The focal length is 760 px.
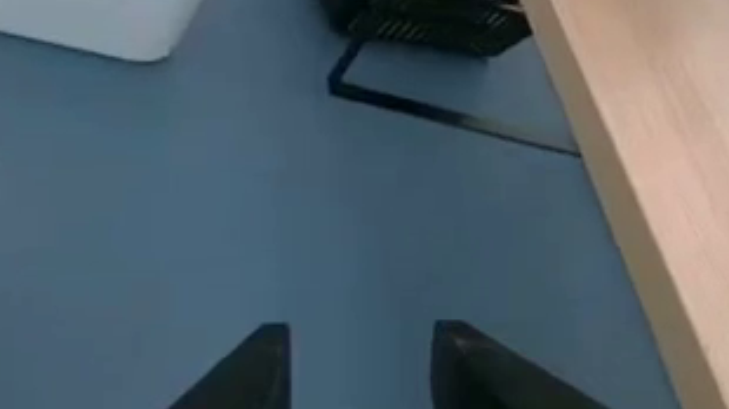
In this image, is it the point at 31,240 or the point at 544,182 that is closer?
the point at 31,240

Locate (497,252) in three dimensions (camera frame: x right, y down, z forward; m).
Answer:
(0.068, 0.025, 0.410)

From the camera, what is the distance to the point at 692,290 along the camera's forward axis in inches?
8.16

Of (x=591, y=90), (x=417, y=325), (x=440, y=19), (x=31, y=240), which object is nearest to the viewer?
(x=591, y=90)

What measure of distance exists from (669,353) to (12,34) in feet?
0.953

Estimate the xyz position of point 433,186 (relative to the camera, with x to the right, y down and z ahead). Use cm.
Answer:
(3.6, -0.9, 41.6)

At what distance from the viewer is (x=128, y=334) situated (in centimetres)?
27.9

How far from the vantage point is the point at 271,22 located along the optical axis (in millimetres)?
427

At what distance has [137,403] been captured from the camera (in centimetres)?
26.5

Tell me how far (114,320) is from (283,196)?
4.23 inches

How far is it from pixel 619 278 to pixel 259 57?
9.32 inches

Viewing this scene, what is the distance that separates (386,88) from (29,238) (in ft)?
0.749

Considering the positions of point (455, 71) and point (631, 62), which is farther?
point (455, 71)

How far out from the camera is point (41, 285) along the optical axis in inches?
10.74

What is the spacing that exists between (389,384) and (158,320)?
10.2cm

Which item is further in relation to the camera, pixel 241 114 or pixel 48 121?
pixel 241 114

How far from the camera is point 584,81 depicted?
0.821 feet

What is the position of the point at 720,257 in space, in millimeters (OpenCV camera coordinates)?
(98, 15, 222)

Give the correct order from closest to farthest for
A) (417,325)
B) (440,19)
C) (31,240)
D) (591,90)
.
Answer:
(591,90) → (31,240) → (417,325) → (440,19)

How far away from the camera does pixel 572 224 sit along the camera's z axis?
457mm

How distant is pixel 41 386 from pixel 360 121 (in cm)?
22.5

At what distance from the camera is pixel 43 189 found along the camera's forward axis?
296 millimetres

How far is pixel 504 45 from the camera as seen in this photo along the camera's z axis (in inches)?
19.83
